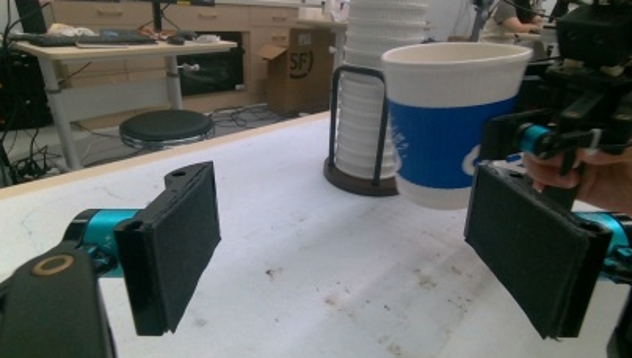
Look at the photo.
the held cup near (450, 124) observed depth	7 in
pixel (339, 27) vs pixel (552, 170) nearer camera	Pixel (552, 170)
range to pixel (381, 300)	9 in
